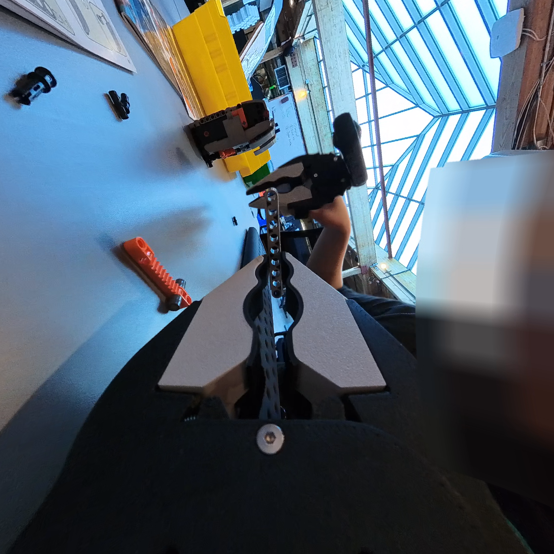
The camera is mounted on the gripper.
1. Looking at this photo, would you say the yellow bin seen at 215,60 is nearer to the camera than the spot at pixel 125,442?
no
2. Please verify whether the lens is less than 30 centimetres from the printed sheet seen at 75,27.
yes
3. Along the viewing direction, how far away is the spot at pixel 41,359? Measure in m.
About 0.073 metres from the camera.
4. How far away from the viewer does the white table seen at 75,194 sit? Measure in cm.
It's roughly 10.5 centimetres from the lens.
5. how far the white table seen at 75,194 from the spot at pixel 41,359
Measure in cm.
Straight line: 7.2 centimetres.
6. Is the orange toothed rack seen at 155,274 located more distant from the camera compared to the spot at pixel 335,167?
no
